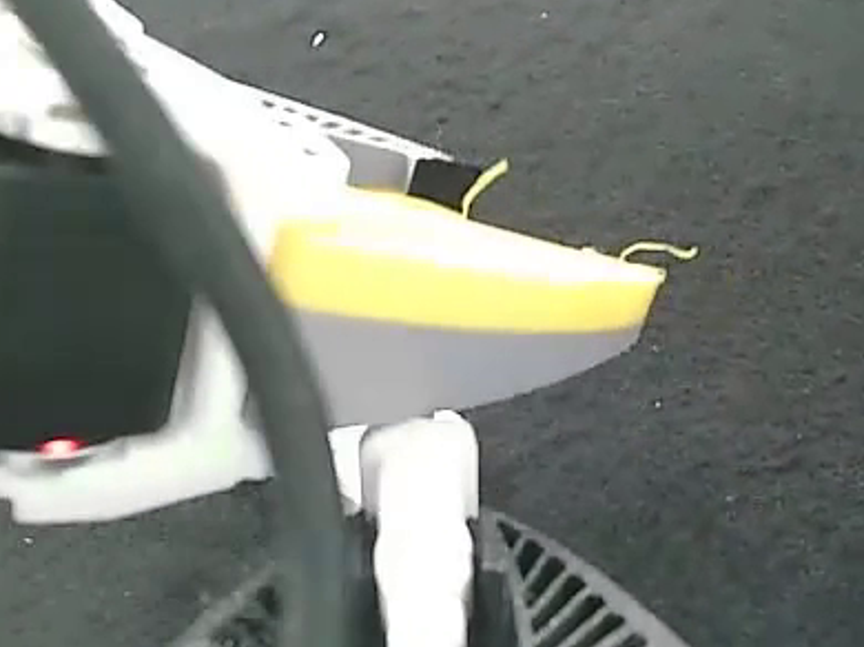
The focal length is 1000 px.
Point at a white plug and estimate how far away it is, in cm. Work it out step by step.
Location: (417, 461)
Edges: (376, 583), (472, 579)
Span in the image = √((472 - 376)² + (583 - 579)²) = 96 px
True span ≈ 1.1 cm
Distance from the camera = focal length · true span / span in the image = 1000 · 1.1 / 96 = 11.5 cm
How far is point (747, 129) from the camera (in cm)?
30.6
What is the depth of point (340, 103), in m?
0.334
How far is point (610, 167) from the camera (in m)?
0.299
